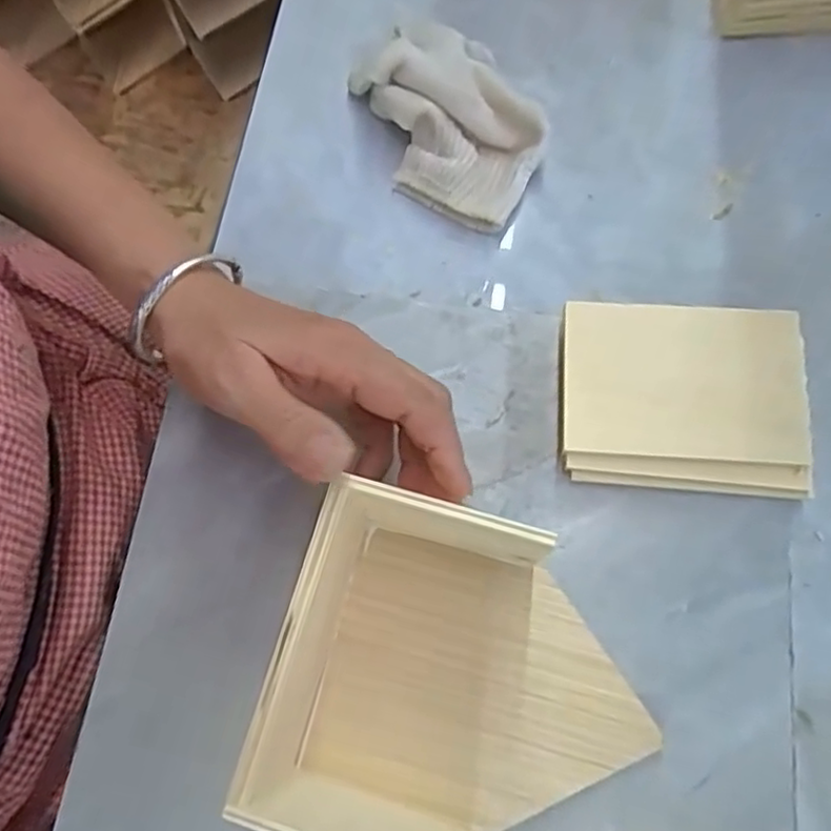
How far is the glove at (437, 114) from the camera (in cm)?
38.6
